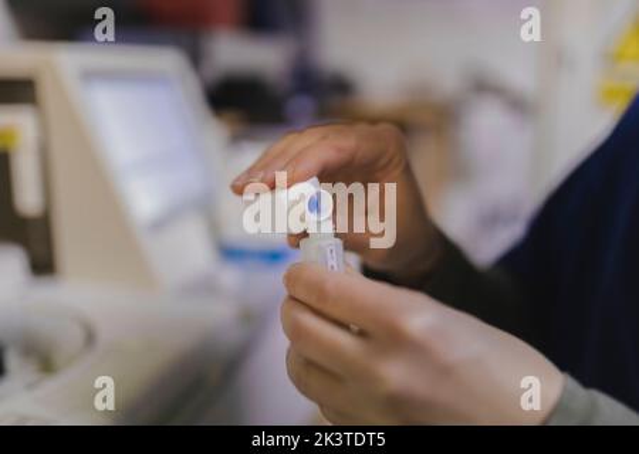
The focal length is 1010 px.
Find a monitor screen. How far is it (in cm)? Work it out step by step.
Position in the image: (148, 142)
Endpoints: (117, 74), (179, 209)
Apparent size = sqrt((179 - 117)**2 + (209 - 74)**2) = 149 px
Physical size ~ 16.0 cm
Depth = focal length * physical size / apparent size = 1010 * 16.0 / 149 = 108.5 cm
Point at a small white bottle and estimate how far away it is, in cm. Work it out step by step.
Position in the image: (321, 231)
Endpoints: (314, 178), (327, 268)
Apparent size = sqrt((327 - 314)**2 + (268 - 178)**2) = 91 px
Physical size ~ 5.1 cm
Depth = focal length * physical size / apparent size = 1010 * 5.1 / 91 = 56.6 cm
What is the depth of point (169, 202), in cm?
108.5
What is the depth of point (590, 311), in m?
0.79
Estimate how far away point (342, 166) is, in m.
0.62
